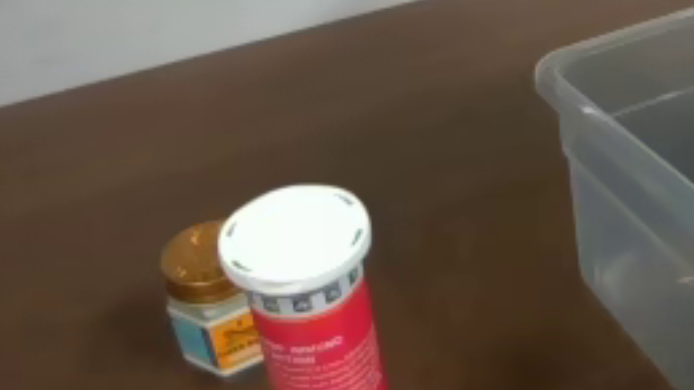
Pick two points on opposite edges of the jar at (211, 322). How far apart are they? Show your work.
Actual size ≈ 6.0 cm
Edges: (180, 232), (230, 374)
Apparent size = √((230 − 180)² + (374 − 232)²) = 151 px
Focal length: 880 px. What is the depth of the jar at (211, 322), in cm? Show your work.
Distance from the camera = focal length × actual size ÷ apparent size = 880 × 6.0 ÷ 151 = 35.0 cm
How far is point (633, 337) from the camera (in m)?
0.331
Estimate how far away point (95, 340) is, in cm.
37.9
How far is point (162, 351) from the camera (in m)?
0.368
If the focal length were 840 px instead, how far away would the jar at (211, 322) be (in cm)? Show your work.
Distance from the camera = focal length × actual size ÷ apparent size = 840 × 6.0 ÷ 151 = 33.4 cm
